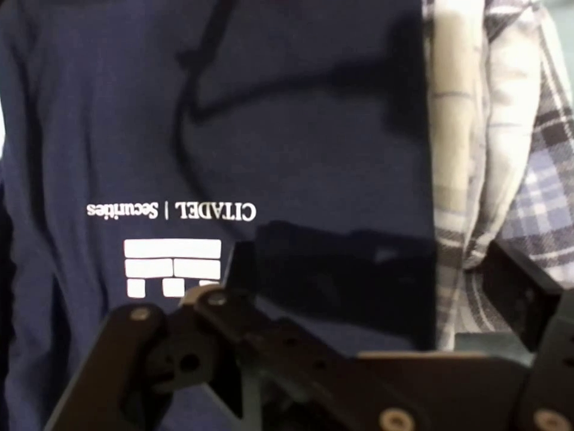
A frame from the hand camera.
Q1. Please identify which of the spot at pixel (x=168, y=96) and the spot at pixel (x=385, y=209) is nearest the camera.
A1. The spot at pixel (x=385, y=209).

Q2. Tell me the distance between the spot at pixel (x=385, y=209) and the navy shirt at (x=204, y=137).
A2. 8.6 cm.

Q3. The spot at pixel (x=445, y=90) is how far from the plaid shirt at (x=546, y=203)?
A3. 6.3 cm.

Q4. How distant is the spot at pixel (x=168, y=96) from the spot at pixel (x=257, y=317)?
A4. 13.3 cm.

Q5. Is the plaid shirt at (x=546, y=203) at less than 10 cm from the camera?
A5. No.

